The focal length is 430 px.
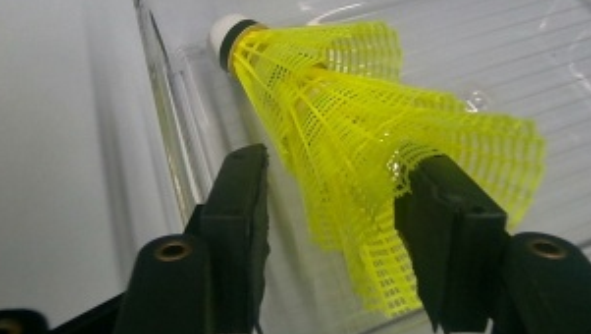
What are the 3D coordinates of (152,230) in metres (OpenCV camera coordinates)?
(-0.057, 0.025, 0.171)

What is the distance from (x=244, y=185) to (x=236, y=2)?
0.563 feet

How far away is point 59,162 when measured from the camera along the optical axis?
0.599 ft

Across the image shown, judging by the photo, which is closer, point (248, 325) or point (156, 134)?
point (248, 325)

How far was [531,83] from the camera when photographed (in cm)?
20.8

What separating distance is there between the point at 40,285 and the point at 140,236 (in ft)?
0.129

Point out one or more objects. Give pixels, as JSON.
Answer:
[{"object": "yellow mesh shuttlecock", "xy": [352, 122]}, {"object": "clear plastic tray", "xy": [568, 63]}]

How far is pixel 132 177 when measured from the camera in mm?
181

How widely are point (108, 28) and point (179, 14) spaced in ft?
0.121

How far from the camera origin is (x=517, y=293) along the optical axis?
69 millimetres

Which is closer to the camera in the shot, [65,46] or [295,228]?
[295,228]

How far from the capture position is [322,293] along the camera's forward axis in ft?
0.528

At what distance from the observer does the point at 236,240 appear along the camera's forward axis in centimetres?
7.5

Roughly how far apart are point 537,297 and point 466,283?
0.054 ft

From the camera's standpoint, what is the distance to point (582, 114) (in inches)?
7.86

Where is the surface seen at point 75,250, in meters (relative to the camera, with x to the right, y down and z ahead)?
(-0.086, 0.032, 0.166)

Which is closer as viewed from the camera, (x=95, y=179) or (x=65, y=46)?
(x=95, y=179)

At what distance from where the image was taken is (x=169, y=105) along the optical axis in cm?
19.7
